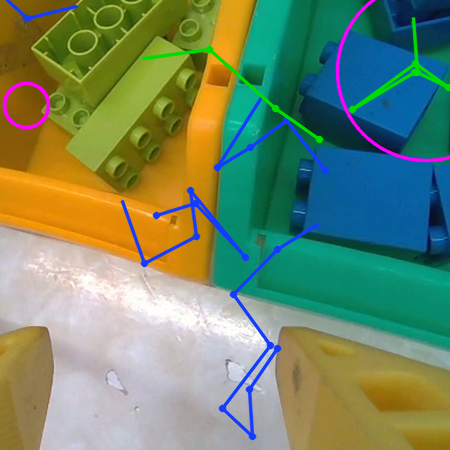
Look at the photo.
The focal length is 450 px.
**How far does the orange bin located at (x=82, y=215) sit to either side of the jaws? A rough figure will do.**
left by 3 cm

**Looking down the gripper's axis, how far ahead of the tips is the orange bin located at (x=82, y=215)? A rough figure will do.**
approx. 8 cm

